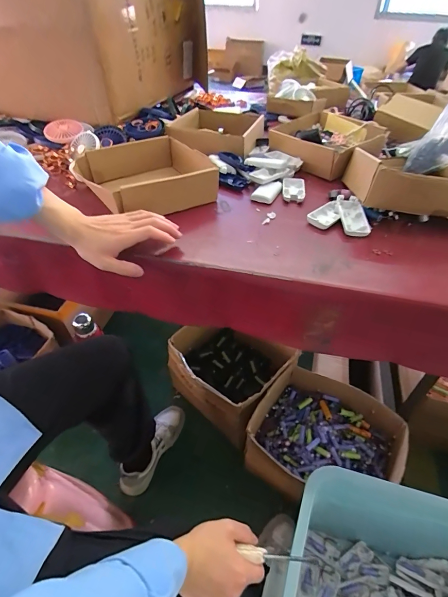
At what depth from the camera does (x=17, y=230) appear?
1.700 ft

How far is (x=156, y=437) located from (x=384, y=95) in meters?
1.29

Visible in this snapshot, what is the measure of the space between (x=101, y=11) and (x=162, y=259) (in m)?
0.65

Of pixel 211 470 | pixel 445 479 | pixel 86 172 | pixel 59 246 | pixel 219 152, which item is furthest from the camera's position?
pixel 211 470

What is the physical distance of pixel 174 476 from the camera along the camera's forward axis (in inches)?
48.94

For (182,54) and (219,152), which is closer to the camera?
(219,152)

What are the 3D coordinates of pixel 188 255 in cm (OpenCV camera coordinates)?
(-5.7, -7.0, 52.0)

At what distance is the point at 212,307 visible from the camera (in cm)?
53.2

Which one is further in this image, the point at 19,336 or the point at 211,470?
the point at 211,470

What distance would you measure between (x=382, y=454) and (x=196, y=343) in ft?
2.17

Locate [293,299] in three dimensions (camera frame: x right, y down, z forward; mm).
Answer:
(106, 1, 485)

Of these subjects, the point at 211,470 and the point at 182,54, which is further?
the point at 211,470

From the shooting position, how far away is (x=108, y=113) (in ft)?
2.62

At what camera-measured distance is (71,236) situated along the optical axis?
471 millimetres

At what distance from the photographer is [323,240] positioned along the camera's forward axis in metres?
0.55

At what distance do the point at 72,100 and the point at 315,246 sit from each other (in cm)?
72.4

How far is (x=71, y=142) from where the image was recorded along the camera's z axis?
74.6 centimetres

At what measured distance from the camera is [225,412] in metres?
0.90

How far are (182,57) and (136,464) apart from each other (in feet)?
4.06

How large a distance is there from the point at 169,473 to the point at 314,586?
668 millimetres

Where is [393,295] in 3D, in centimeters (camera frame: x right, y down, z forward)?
(24.4, -0.5, 45.6)

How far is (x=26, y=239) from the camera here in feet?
1.74

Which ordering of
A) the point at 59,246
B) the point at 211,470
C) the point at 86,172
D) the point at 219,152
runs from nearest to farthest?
the point at 59,246
the point at 86,172
the point at 219,152
the point at 211,470
